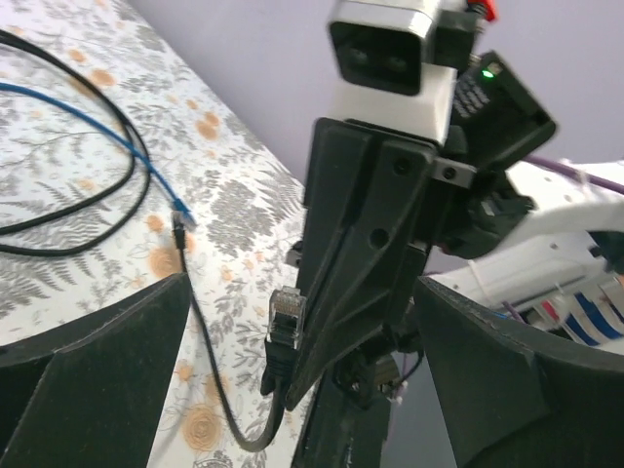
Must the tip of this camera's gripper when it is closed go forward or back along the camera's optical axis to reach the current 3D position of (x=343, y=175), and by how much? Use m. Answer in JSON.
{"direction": "forward", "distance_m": 0.023}

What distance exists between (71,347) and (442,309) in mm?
100

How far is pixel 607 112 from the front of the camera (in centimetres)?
55.3

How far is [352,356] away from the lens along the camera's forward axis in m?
0.535

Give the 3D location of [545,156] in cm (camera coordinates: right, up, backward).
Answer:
(38.3, 12.9, -60.1)

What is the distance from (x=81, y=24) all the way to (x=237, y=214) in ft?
1.150

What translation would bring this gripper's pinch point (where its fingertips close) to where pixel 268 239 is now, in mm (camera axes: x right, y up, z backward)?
(-53, 15, -432)

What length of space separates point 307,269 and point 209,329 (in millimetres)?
283

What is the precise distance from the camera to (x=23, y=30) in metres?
0.462

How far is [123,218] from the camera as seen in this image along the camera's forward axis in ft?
1.357

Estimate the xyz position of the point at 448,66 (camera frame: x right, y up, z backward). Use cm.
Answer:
(6.2, 7.3, -16.3)

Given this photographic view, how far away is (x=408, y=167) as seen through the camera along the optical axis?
6.55 inches

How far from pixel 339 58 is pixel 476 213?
16.5 centimetres

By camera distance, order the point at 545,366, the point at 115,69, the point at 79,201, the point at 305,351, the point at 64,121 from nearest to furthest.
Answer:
the point at 545,366 < the point at 305,351 < the point at 79,201 < the point at 64,121 < the point at 115,69

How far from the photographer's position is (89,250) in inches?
14.57

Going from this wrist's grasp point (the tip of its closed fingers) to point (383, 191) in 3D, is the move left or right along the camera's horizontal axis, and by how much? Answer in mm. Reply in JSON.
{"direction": "right", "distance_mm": 36}

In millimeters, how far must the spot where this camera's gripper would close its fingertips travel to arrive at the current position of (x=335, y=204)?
44

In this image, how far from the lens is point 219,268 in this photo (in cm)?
47.8

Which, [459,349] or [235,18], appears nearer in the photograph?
[459,349]

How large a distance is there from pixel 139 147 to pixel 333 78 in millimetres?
365

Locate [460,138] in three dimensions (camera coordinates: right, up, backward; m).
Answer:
(0.090, 0.057, -0.218)

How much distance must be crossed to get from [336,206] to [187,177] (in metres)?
0.398

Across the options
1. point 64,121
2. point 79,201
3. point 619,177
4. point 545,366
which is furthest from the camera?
point 64,121

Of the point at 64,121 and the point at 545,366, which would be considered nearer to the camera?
the point at 545,366

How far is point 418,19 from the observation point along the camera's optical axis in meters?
0.141

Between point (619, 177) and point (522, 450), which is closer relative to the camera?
point (522, 450)

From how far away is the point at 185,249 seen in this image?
0.457 meters
